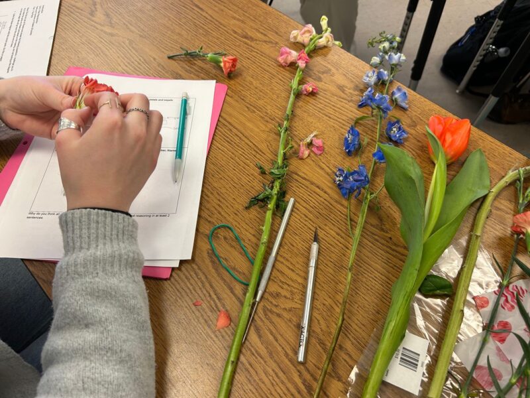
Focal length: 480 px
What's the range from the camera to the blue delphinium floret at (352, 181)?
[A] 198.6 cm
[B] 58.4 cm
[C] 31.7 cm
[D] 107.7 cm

B

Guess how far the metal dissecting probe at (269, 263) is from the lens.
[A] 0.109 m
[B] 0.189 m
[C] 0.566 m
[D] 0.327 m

C

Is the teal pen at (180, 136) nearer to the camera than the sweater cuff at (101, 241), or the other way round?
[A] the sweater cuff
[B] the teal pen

A

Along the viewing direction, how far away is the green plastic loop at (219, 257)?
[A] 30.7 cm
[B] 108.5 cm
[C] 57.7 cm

C

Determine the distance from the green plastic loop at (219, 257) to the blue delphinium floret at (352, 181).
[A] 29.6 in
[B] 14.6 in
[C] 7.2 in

C

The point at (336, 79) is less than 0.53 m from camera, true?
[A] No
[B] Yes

A

